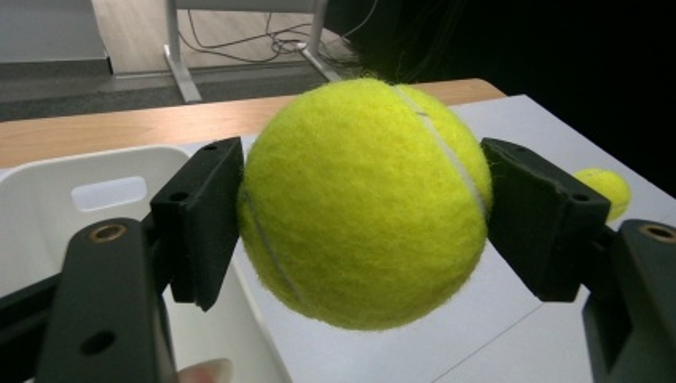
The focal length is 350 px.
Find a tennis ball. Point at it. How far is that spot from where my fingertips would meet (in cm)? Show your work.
Where the fingertips would meet: pixel (353, 176), depth ≈ 10.8 cm
Tennis ball: pixel (362, 198), depth ≈ 7.4 cm
Forward = object depth − fingertip depth = 7.4 − 10.8 = -3.4 cm
Right of the fingertips ≈ 0.1 cm
Down from the fingertips ≈ 0.6 cm
Straight-line distance = √(forward² + right² + down²) = √((-3.4)² + 0.1² + 0.6²) = 3.5 cm
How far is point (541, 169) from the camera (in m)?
0.085
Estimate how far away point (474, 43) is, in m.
1.514
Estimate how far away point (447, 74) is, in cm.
166.6
